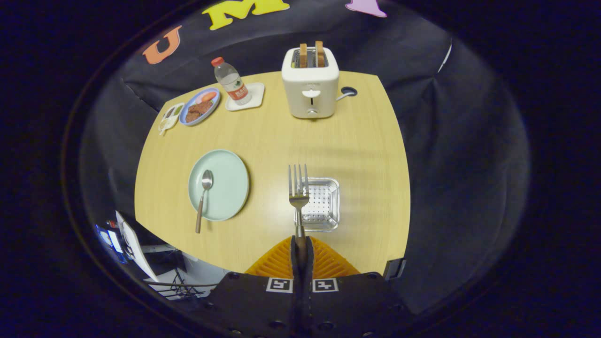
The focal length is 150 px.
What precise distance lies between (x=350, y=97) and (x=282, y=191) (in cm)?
40.4

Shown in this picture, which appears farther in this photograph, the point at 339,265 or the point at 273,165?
the point at 273,165

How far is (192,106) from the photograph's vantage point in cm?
42.1

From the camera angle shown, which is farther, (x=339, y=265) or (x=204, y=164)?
(x=204, y=164)

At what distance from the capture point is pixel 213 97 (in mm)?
446

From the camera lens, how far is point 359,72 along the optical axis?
0.52 m

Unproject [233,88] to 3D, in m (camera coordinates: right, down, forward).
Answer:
(-0.212, -0.282, 0.343)

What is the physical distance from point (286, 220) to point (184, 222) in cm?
34.5

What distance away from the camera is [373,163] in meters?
0.37

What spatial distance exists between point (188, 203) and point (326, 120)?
1.691ft

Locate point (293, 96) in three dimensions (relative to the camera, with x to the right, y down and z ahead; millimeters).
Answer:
(-26, -200, 308)

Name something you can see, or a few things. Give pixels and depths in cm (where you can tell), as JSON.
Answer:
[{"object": "shiny metal fork", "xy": [298, 188]}, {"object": "perforated holder", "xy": [324, 206], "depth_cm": 33.9}]

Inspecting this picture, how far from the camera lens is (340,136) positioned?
1.294 feet

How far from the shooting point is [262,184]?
0.37 metres

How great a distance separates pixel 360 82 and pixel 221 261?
33.13 inches

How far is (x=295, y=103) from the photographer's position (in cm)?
33.5

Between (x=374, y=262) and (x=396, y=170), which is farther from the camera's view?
(x=396, y=170)

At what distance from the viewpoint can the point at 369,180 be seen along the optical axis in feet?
1.17
